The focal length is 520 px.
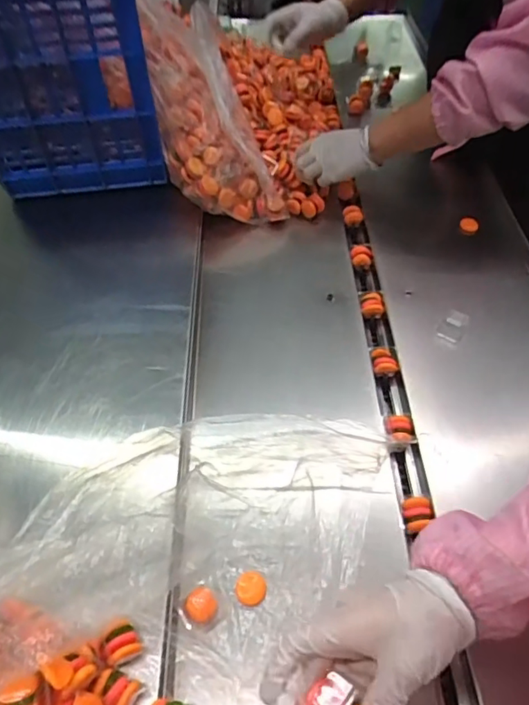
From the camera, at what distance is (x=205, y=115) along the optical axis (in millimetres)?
823

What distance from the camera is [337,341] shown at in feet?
2.27

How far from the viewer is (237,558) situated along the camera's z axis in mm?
526

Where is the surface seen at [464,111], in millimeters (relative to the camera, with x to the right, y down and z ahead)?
(268, -324, 700)

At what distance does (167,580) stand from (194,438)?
0.15m

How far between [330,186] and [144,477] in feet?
1.80

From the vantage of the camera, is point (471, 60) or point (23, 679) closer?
point (23, 679)

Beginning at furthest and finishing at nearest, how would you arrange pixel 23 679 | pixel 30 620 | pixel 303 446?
pixel 303 446 > pixel 30 620 > pixel 23 679

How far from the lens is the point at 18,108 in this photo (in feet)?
2.44

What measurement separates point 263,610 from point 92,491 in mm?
211

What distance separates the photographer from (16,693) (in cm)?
36.8

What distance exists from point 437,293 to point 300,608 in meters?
0.47

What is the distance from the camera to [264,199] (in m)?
0.83

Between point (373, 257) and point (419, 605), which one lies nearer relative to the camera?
point (419, 605)

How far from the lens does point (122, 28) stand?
2.268 ft

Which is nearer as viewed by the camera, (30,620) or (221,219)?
(30,620)

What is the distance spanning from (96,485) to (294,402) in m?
0.26

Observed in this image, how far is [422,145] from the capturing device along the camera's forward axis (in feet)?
2.60

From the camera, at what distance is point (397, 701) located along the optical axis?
12.29 inches

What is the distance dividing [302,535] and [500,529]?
220 mm

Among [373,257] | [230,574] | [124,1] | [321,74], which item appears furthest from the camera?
[321,74]

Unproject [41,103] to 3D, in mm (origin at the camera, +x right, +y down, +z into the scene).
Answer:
(-319, -356, 746)

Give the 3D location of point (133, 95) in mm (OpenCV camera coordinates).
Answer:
(-193, -379, 768)
